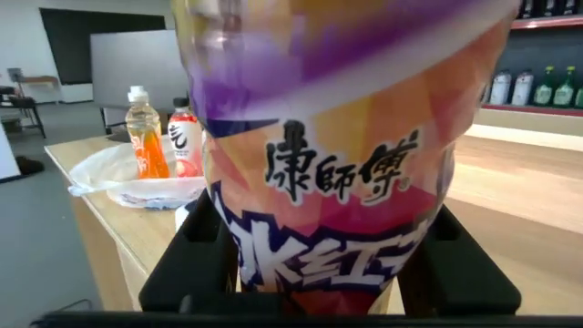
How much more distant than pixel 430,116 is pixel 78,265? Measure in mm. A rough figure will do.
about 1777 mm
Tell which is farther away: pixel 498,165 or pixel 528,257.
pixel 498,165
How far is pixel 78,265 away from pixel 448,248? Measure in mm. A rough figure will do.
about 2283 mm
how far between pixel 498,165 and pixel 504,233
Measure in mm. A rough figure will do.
about 111 mm
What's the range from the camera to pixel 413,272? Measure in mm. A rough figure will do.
about 84 mm
